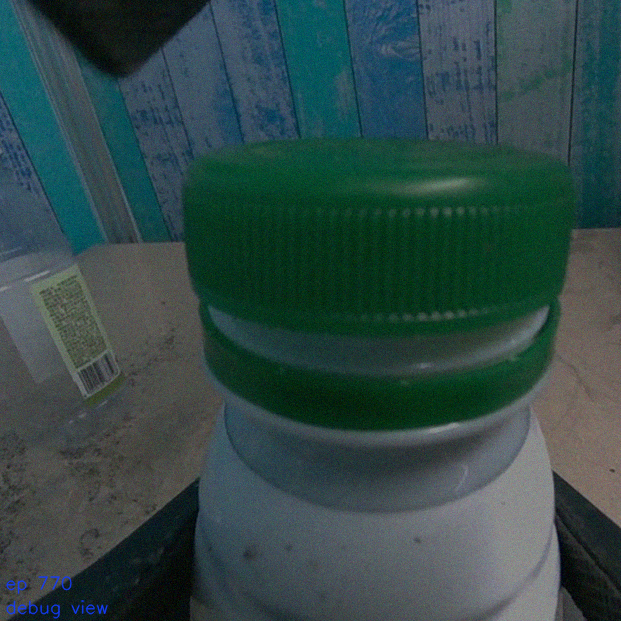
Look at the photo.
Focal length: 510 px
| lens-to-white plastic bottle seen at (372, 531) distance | 5.9 centimetres |
